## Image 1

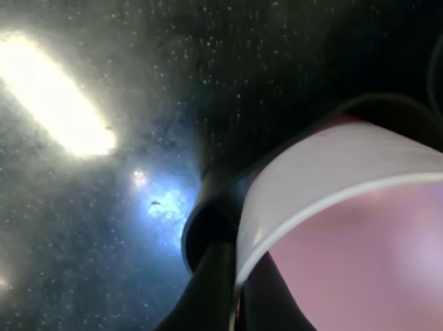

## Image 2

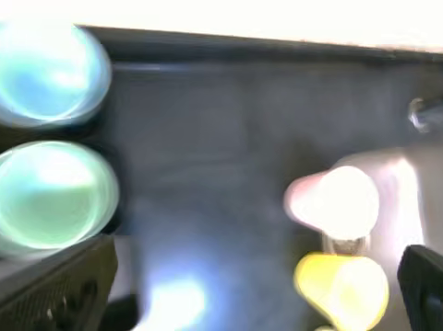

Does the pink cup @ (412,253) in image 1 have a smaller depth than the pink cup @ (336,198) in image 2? Yes.
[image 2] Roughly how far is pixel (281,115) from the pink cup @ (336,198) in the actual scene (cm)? 13.0 centimeters.
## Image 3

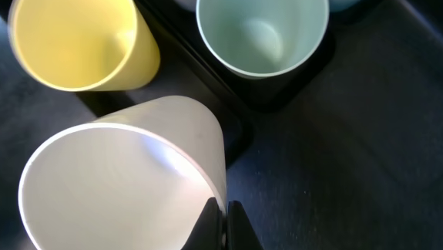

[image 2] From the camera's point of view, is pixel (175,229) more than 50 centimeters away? No.
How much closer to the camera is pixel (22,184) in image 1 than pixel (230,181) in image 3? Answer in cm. 7.1 centimeters.
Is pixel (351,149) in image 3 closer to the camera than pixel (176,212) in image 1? No.
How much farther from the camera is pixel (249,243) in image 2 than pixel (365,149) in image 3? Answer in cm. 14.0 centimeters.
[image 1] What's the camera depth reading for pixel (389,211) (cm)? 13.3 centimeters.
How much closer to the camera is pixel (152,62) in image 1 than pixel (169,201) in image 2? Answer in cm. 18.4 centimeters.
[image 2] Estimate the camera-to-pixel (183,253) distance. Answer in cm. 32.5 centimeters.
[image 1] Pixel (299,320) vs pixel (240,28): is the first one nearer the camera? Yes.
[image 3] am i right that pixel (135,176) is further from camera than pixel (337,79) No.
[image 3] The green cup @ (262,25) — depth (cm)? 22.4 centimeters.
